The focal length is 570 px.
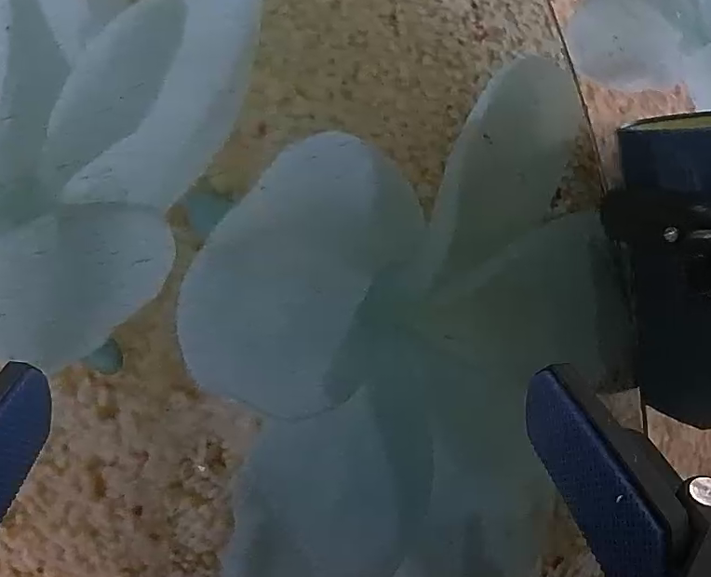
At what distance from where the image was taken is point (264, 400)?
0.177m

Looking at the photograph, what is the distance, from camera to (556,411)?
107mm

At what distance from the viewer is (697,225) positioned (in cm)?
15.5

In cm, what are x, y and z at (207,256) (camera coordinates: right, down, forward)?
(-4.4, -0.9, 16.7)

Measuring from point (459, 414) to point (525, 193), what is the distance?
8.5 cm

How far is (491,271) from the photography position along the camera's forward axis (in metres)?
0.202

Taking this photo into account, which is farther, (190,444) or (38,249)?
(190,444)

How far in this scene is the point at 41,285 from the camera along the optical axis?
0.150 metres

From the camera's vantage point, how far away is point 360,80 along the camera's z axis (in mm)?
180

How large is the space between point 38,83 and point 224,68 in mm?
59

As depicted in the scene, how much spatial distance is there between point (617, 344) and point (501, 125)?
10.8 centimetres

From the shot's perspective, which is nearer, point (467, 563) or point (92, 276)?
point (92, 276)

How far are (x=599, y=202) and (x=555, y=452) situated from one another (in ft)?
0.475

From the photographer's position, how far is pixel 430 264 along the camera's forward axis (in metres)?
0.193

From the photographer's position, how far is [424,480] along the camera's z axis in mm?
200

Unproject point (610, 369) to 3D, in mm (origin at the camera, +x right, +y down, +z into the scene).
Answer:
(110, 38, 228)

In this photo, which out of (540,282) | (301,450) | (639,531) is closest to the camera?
(639,531)

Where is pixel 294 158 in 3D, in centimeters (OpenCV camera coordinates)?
(-1.9, -4.0, 17.4)

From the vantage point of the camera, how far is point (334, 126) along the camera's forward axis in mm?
178

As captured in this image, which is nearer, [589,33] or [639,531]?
[639,531]

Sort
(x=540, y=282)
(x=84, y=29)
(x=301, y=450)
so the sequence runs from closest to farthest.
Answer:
1. (x=84, y=29)
2. (x=301, y=450)
3. (x=540, y=282)

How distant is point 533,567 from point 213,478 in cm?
14.8

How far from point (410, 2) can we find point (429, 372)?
0.429ft
